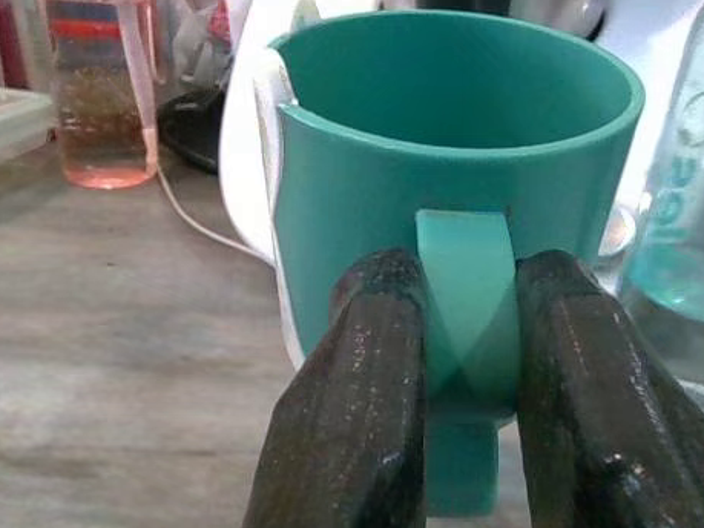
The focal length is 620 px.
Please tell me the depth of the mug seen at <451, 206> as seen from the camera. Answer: Looks like 0.102 meters.
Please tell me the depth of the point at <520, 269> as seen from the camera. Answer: Looks like 0.090 meters.
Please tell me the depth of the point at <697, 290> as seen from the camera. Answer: Looks like 0.194 meters.
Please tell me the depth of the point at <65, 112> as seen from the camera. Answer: Looks like 0.484 meters.
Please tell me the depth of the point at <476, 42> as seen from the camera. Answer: Looks like 0.163 meters.
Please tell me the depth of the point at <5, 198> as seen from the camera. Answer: Looks like 0.467 meters.
